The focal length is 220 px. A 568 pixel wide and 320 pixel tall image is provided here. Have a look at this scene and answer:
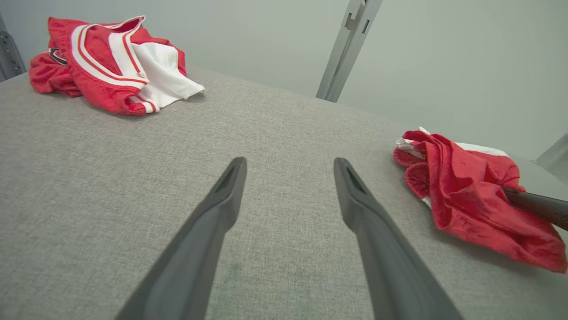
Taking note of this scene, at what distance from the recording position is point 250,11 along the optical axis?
572 millimetres

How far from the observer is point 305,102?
377 millimetres

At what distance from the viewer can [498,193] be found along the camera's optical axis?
22.2 centimetres

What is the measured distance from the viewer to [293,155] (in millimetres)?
250

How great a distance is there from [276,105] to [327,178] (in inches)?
6.06

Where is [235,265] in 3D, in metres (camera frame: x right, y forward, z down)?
(-0.035, 0.153, 0.080)

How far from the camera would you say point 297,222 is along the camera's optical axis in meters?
0.19

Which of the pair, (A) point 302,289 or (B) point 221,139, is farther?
(B) point 221,139

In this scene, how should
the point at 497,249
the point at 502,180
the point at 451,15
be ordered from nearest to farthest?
the point at 497,249 → the point at 502,180 → the point at 451,15

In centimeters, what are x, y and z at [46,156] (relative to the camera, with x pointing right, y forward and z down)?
(-20.5, 17.6, 0.3)

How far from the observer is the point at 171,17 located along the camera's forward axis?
581 mm

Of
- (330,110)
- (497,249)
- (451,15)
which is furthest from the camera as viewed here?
(451,15)

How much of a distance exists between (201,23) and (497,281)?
76.0cm

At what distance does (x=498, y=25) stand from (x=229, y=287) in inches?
35.00

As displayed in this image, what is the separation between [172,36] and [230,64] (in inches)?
6.92

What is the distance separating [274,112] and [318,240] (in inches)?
7.67

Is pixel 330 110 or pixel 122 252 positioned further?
pixel 330 110

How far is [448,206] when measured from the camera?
0.669 feet

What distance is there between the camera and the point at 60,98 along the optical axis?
23.6 cm

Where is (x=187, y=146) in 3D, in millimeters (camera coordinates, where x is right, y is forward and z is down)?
(-100, 222, -7)

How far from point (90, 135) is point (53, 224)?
0.312 ft

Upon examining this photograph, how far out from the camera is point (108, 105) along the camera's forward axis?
0.23 metres

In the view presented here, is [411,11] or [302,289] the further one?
[411,11]
